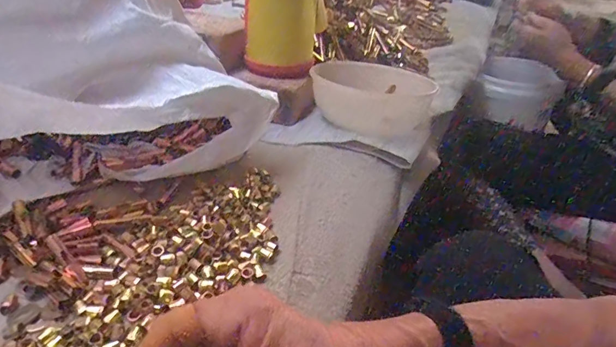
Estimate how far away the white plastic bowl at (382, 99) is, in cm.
53.7
